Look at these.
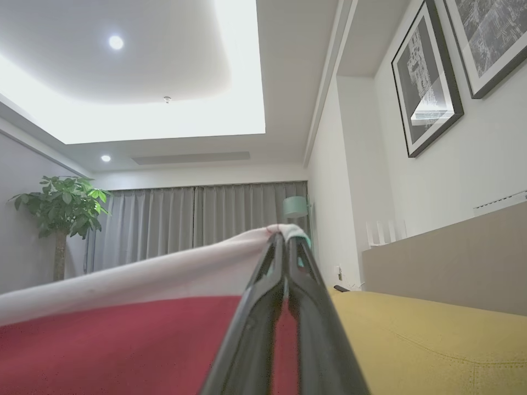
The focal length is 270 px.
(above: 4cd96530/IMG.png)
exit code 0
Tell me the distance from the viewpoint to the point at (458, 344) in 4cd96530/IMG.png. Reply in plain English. The camera is 0.34 meters from the point at (458, 344) in 4cd96530/IMG.png.
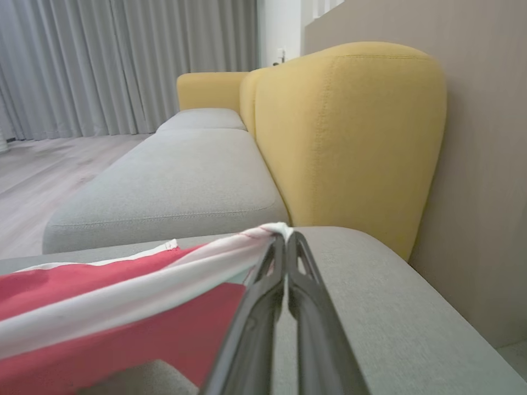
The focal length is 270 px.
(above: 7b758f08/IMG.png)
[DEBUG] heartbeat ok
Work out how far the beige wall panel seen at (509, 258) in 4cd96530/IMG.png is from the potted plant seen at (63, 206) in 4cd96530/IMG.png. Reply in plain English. Roughly 3.53 meters in a straight line.
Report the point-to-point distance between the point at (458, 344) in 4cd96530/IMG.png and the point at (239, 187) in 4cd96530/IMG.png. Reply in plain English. Best guess: 3.64 meters.
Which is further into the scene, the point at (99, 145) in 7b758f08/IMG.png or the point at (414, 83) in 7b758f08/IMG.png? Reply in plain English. The point at (99, 145) in 7b758f08/IMG.png is the farther one.
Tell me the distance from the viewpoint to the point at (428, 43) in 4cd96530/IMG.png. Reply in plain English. Depth: 1.22 meters.
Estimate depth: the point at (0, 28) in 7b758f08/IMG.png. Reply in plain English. Estimated at 3.02 meters.
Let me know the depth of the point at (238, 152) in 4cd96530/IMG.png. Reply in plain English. Somewhere near 3.66 meters.
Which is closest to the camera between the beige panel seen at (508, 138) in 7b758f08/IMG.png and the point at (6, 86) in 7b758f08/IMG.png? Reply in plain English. The beige panel seen at (508, 138) in 7b758f08/IMG.png, it seems.
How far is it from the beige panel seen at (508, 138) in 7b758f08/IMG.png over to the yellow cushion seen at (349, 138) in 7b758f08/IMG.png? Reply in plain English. It's about 0.28 meters.
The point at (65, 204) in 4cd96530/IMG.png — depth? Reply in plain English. Around 2.92 meters.
